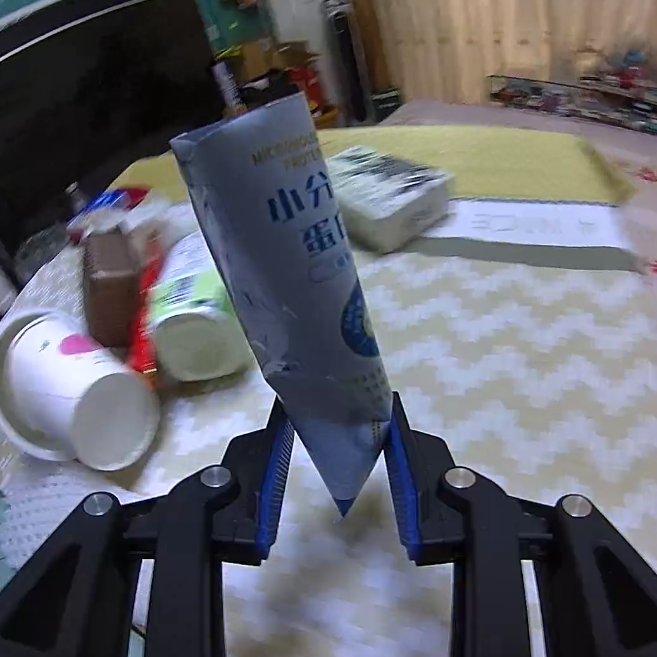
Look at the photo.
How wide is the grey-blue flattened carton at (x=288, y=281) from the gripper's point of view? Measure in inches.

Looks like 1.1 inches.

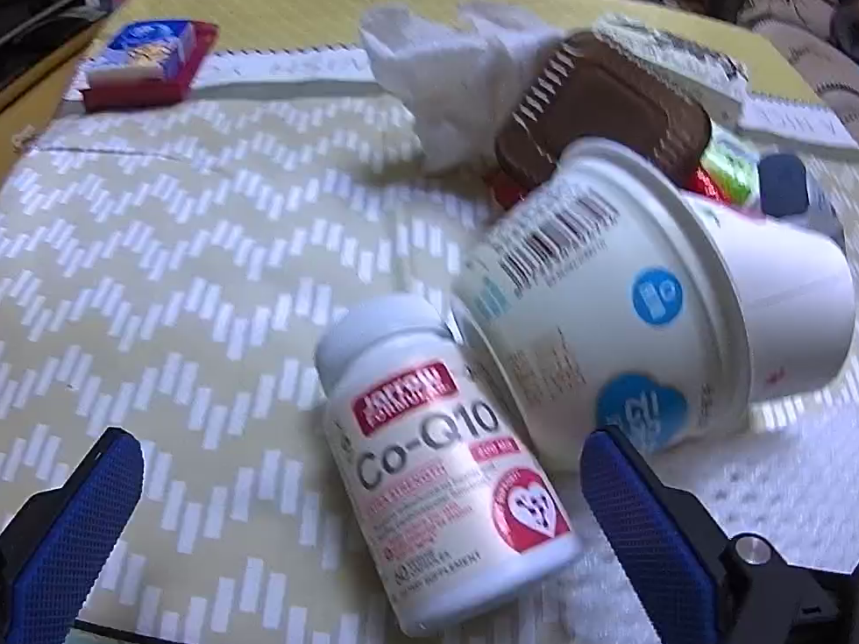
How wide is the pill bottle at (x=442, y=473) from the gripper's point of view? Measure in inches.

Looks like 1.6 inches.

